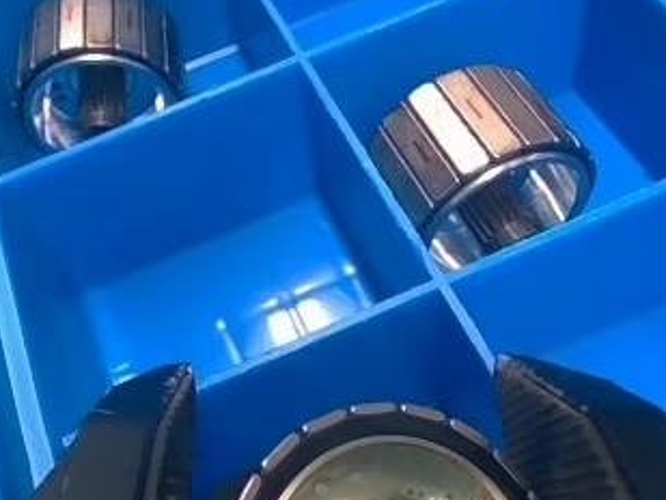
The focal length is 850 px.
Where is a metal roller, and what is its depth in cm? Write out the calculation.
Position in the image: (100, 44)
Edge pixels: (20, 84), (170, 25)
Apparent span = sqrt((170 - 20)**2 + (84 - 25)**2) = 161 px
Real span ~ 3.3 cm
Depth = focal length * real span / apparent span = 850 * 3.3 / 161 = 17.4 cm
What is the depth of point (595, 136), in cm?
16.8
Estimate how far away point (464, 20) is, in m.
0.15
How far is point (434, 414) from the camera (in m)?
0.09
